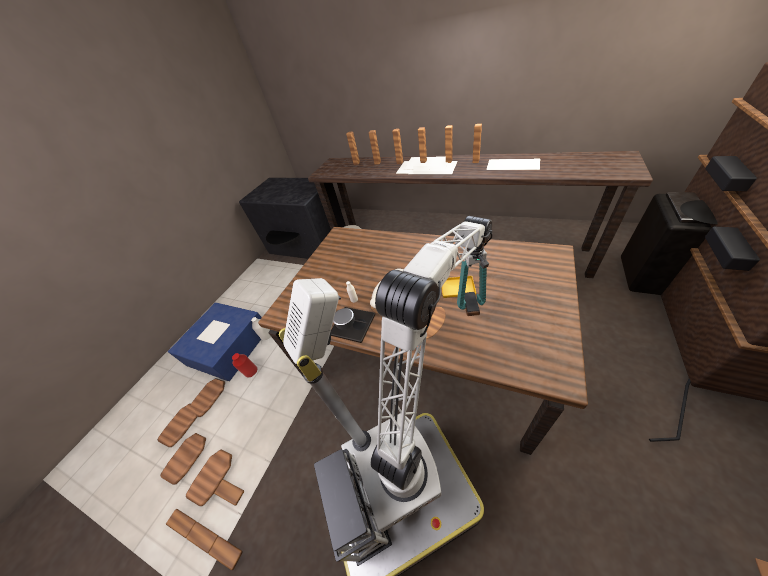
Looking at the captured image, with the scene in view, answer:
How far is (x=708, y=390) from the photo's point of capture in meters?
1.680

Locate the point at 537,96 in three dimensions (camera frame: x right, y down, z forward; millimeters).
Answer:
(1279, -1595, 2353)

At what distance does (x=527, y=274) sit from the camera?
1595mm

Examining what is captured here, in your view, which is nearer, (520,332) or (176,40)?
(520,332)

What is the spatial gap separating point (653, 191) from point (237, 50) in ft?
13.739

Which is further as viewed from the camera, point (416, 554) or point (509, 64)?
point (509, 64)

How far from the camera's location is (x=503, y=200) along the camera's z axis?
3.082m

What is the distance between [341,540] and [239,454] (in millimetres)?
1256

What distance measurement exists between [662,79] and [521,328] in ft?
7.451

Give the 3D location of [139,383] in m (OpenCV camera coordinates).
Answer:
(-2.097, 0.819, 2.422)

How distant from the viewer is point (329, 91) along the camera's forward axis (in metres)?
2.910

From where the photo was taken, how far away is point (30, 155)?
171.9cm

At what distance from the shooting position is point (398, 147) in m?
2.431

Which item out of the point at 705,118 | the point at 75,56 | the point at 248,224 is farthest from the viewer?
the point at 248,224

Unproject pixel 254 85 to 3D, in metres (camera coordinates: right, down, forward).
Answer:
(-1.406, -2.199, 3.067)

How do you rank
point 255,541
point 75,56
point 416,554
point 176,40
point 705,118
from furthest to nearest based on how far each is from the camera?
point 176,40 > point 705,118 > point 75,56 > point 255,541 > point 416,554

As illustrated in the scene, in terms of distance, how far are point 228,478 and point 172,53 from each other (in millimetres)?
3267

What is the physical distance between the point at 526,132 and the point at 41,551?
4.555m

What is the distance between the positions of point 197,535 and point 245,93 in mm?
3740

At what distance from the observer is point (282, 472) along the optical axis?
175.9 cm

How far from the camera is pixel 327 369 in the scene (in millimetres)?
2214

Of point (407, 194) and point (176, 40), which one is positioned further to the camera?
point (407, 194)

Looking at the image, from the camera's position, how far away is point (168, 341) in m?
2.625
